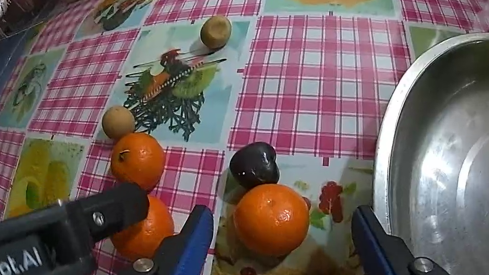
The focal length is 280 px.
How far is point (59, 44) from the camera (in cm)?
26.8
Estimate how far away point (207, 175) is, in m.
0.167
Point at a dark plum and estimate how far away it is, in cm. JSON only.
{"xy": [255, 164], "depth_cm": 14.5}
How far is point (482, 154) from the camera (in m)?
0.147
